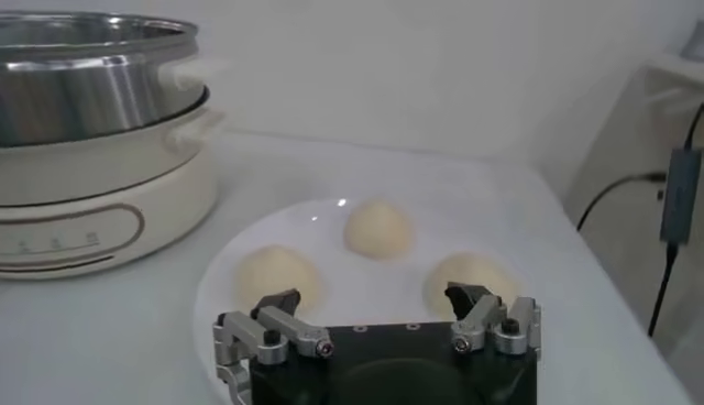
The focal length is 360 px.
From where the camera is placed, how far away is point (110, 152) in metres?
0.330

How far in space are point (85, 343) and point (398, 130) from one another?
0.571 meters

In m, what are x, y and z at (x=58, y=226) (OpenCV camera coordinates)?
(-0.278, 0.016, 0.337)

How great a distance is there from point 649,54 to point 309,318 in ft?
2.178

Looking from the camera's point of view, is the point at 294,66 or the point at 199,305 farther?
the point at 294,66

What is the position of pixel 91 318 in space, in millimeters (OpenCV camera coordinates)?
(-240, 99, 327)

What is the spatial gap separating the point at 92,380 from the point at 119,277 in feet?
0.399

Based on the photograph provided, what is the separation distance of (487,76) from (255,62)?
0.418m

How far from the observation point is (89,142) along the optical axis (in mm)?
313

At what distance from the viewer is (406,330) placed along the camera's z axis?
16.2 cm

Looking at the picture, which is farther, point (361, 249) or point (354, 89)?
point (354, 89)

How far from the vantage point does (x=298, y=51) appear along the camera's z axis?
25.43 inches

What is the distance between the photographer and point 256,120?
2.392 feet

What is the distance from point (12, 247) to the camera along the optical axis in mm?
332

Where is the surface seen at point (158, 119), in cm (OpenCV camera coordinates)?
(-19.4, -8.9, 35.5)

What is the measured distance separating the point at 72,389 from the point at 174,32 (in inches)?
15.26

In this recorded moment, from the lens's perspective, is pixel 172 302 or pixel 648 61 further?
pixel 648 61

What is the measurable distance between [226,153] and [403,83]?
0.345 m

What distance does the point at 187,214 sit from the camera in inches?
17.40

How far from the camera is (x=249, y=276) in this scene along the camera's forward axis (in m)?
0.347

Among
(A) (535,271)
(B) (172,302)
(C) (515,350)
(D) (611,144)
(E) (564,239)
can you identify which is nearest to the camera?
(C) (515,350)

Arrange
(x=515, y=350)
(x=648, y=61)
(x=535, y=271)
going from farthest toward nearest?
(x=648, y=61) → (x=535, y=271) → (x=515, y=350)

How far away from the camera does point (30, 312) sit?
32.9cm
